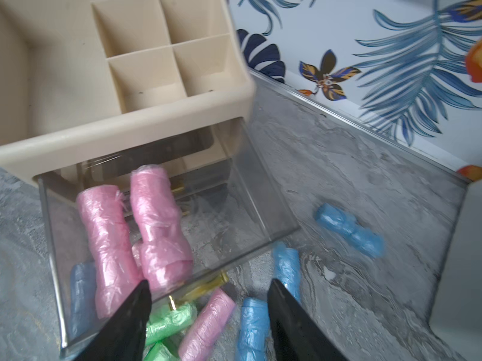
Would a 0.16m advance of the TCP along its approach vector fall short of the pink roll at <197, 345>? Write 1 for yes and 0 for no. 0
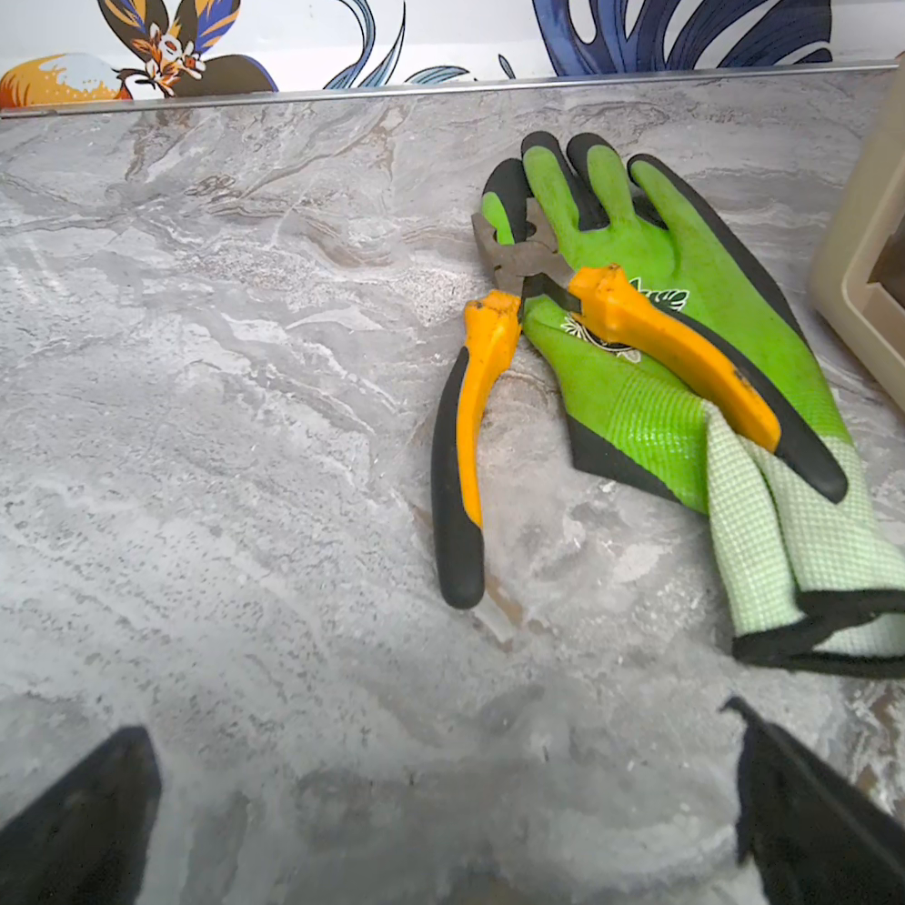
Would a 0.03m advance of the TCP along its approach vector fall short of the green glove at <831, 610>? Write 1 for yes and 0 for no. 1
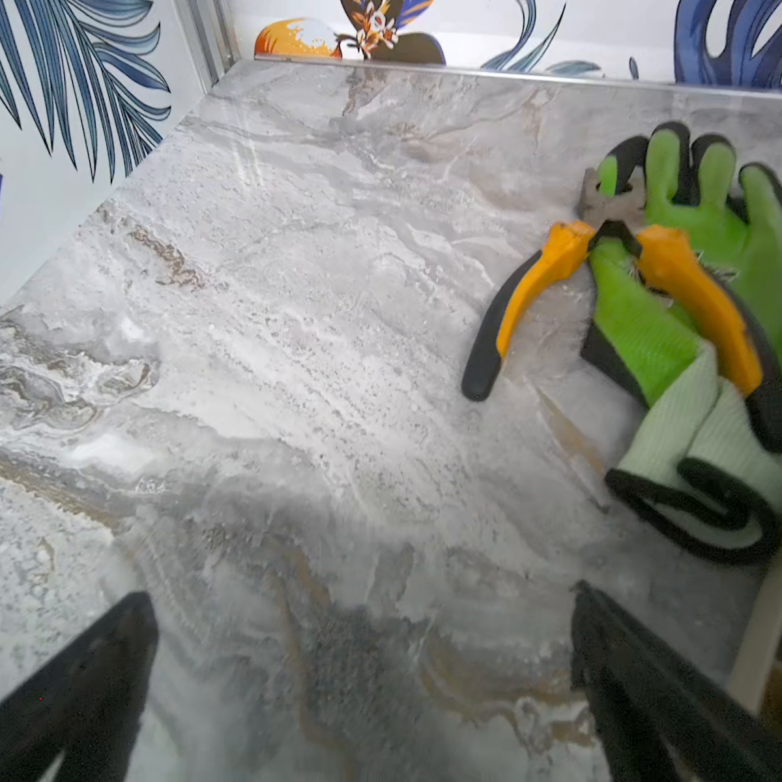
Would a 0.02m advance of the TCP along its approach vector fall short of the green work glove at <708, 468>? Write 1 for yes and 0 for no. 1
